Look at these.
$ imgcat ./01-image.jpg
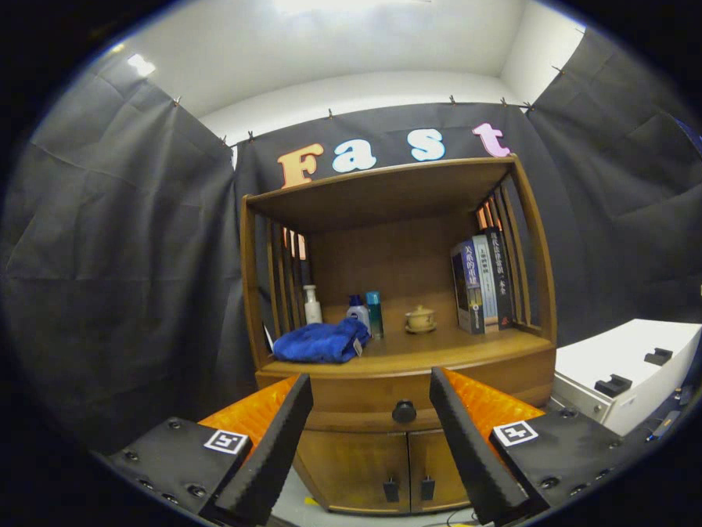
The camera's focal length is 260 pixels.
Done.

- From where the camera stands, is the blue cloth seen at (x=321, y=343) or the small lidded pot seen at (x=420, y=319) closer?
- The blue cloth.
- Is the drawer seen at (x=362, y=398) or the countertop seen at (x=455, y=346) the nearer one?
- The drawer.
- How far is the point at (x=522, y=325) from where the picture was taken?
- ~47 centimeters.
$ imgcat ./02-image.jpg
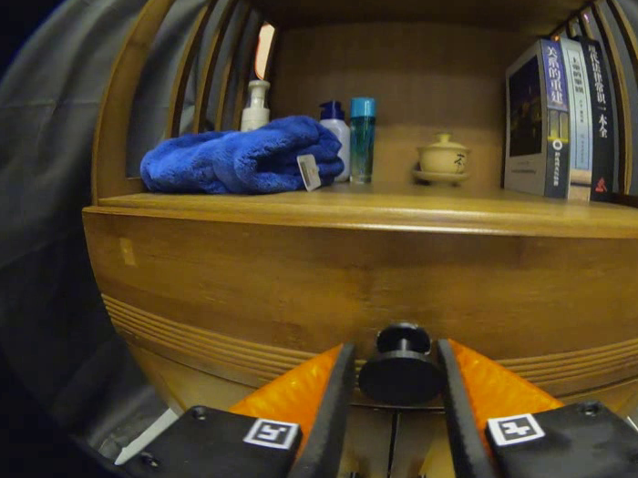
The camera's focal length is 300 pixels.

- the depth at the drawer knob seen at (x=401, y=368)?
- ~12 centimeters.
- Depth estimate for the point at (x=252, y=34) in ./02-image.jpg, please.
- ~40 centimeters.
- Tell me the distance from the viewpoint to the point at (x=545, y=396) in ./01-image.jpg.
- ~32 centimeters.
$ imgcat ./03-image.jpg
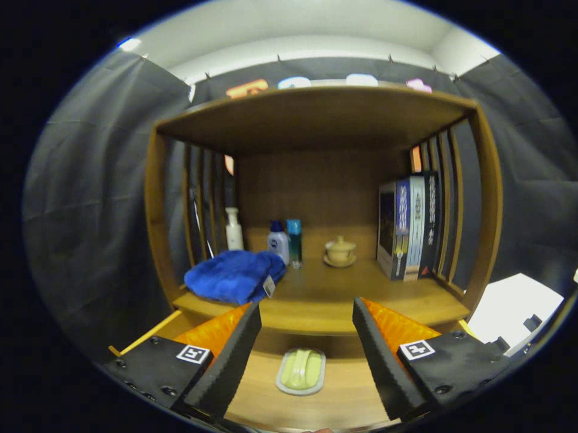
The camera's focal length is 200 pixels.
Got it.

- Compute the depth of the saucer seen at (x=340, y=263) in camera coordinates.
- ~52 centimeters.
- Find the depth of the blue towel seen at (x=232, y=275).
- ~36 centimeters.
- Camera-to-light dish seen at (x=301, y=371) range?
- ~22 centimeters.
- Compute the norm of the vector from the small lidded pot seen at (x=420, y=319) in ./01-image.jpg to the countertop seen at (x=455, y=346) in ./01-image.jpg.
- ~19 centimeters.
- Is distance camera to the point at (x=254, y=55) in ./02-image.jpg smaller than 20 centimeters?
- No.
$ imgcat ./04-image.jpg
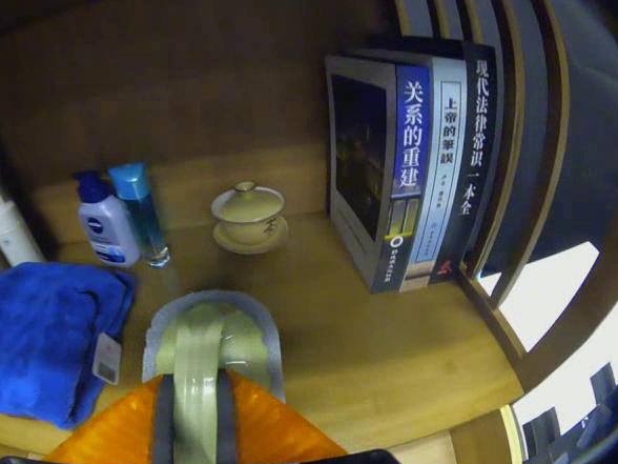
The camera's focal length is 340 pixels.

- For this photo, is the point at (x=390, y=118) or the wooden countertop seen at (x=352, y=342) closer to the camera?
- The point at (x=390, y=118).
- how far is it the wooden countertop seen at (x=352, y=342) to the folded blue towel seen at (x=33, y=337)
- ~29 centimeters.
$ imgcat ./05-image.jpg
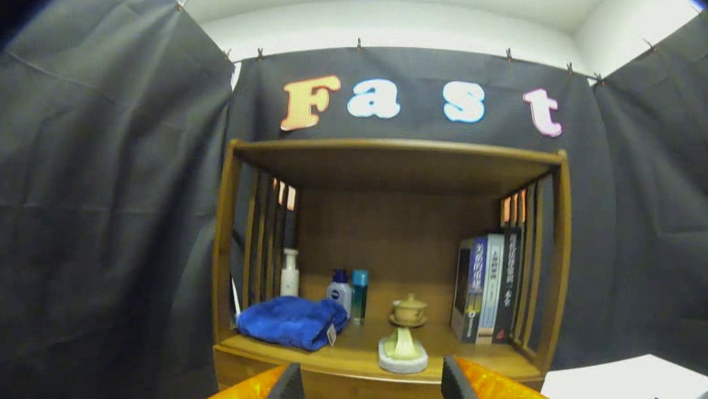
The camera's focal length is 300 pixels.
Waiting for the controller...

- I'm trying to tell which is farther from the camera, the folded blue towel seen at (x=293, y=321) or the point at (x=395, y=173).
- The point at (x=395, y=173).
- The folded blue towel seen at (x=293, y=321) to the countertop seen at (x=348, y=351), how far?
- ~12 centimeters.
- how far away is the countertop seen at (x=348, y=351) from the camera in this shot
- ~49 centimeters.
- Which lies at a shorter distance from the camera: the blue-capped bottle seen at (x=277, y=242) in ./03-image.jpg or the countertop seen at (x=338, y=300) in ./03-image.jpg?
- The countertop.
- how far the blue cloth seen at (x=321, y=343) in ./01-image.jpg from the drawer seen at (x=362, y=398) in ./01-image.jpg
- ~15 centimeters.
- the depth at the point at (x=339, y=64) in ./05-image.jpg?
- ~156 centimeters.
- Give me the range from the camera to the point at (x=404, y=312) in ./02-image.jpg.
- ~16 centimeters.
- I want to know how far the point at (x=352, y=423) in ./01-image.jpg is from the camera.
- ~40 centimeters.
